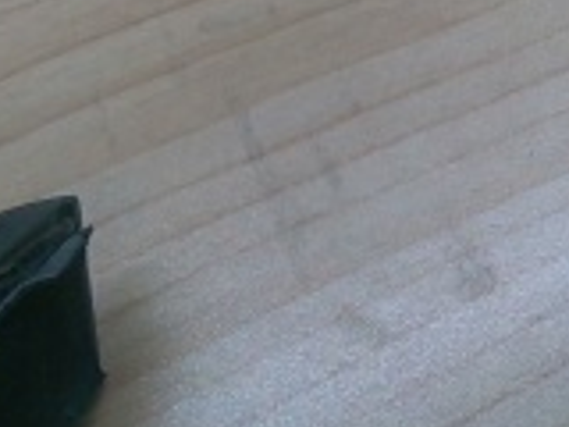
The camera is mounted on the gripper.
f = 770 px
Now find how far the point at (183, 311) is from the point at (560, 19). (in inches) 2.9 in
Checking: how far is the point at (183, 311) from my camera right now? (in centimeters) Roughly 10.7 cm.
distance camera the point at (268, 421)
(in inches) 3.9 in, roughly.
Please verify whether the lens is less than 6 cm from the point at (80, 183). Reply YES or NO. NO
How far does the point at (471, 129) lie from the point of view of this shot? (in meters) 0.113 m.
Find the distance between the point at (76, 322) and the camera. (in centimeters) It's roughly 8.4 cm from the lens.
